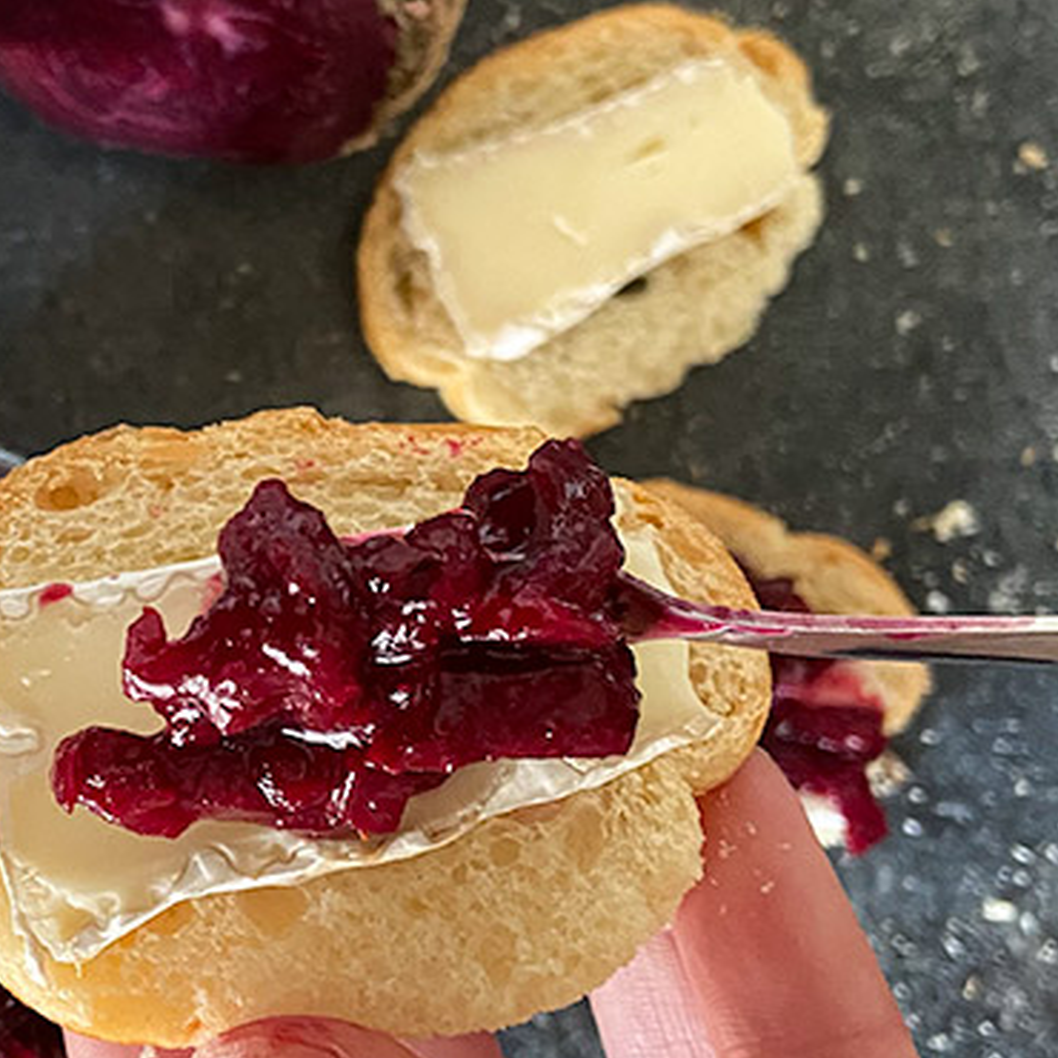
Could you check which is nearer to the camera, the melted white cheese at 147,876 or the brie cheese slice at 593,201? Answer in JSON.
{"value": "melted white cheese"}

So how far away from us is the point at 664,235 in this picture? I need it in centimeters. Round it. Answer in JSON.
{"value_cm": 39}

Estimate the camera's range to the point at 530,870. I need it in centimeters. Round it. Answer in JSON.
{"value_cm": 30}

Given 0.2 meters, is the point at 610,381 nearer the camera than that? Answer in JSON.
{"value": false}

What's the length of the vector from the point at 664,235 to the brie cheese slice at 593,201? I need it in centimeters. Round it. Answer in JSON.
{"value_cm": 1}

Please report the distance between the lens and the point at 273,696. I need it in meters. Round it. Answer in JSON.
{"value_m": 0.27}

